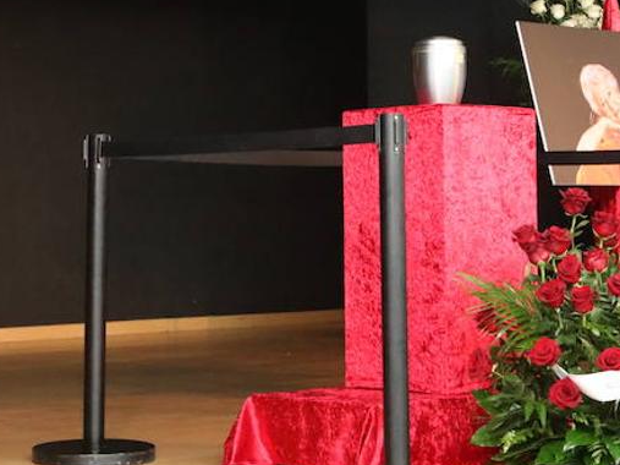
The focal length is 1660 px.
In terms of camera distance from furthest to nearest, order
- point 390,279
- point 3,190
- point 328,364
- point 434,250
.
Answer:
1. point 3,190
2. point 328,364
3. point 434,250
4. point 390,279

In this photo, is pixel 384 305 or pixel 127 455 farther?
pixel 127 455

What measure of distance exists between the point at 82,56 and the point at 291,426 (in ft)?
17.5

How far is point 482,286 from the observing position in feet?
12.4

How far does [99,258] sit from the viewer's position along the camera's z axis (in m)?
4.00

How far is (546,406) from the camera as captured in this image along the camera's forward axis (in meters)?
3.53

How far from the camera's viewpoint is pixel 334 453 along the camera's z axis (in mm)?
3752

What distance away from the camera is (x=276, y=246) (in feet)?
32.2

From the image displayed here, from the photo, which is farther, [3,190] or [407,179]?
[3,190]

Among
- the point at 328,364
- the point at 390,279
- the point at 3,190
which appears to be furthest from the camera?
the point at 3,190

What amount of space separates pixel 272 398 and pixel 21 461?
0.65m

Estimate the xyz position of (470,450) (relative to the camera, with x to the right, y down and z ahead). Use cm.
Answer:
(35, 48, 373)

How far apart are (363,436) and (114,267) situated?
5421mm

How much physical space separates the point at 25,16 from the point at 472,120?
207 inches

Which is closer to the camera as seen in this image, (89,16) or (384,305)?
(384,305)

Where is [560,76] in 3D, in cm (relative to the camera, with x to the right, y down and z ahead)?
(94, -59, 630)

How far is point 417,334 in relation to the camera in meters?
3.79

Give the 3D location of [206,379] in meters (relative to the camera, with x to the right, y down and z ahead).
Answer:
(-0.39, 0.56, 6.29)

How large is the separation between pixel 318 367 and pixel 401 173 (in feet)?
12.0

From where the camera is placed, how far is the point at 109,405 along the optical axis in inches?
210

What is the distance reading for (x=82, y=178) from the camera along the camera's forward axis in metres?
8.74

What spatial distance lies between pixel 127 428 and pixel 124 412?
1.34 feet

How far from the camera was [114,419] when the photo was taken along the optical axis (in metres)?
4.94
